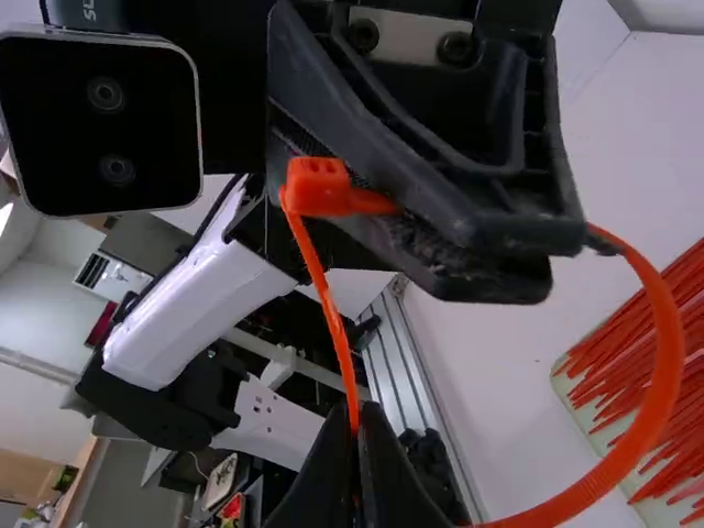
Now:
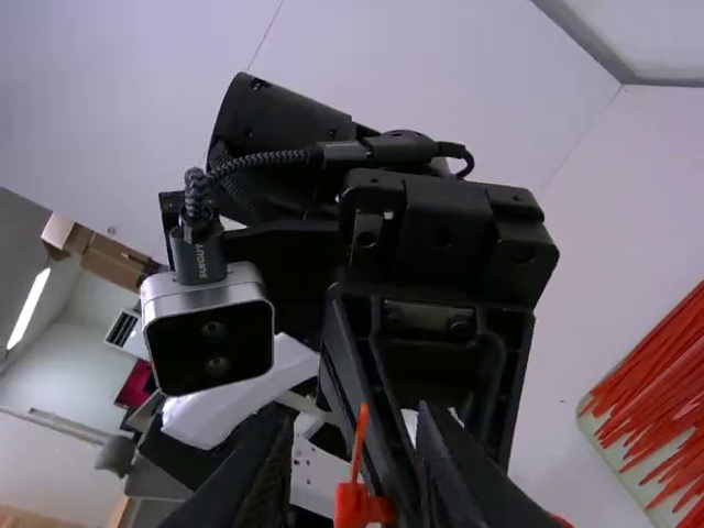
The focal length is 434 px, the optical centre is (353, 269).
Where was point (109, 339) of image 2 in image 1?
[78, 280]
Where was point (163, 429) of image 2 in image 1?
[105, 367]
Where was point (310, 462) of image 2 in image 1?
[272, 410]
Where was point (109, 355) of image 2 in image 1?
[78, 297]
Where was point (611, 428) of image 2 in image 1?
[584, 389]
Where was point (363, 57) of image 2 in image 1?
out of view
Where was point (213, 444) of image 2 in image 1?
[162, 385]
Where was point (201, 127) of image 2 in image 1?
hidden
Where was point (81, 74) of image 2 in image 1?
out of view
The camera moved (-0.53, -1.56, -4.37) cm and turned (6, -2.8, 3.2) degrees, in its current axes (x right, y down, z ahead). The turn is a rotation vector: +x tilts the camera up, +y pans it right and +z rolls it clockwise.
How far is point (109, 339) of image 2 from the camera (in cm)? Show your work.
Same point in image 1: (78, 280)
Lens distortion: small
Corrected for the turn = (78, 280) rotated by (-6, 2.8, -3.2) degrees = (107, 339)
Parallax in x = 107 - 109 = -2 px, too small to triangulate
Depth: about 518.5 cm
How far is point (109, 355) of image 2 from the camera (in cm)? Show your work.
Same point in image 1: (78, 297)
Lens distortion: small
Corrected for the turn = (78, 297) rotated by (-6, 2.8, -3.2) degrees = (106, 356)
Parallax in x = 106 - 109 = -3 px, too small to triangulate
Depth: about 501.3 cm
